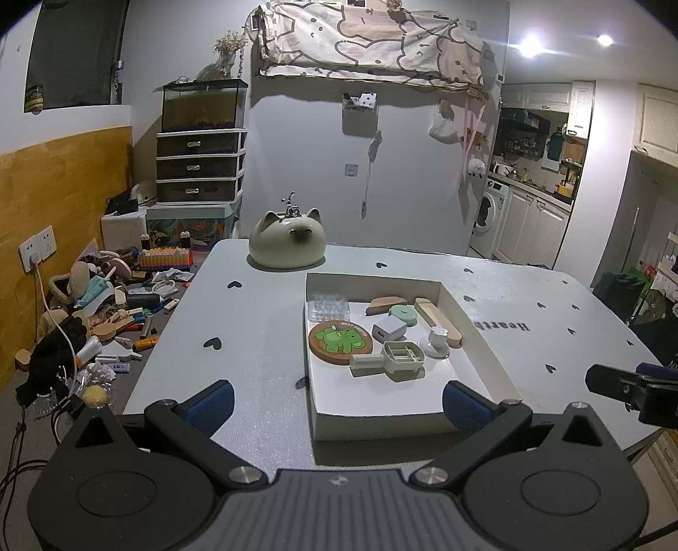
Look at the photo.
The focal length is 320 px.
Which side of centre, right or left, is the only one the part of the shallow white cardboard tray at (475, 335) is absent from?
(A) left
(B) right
(A)

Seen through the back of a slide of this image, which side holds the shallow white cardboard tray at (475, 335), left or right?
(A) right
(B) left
(B)

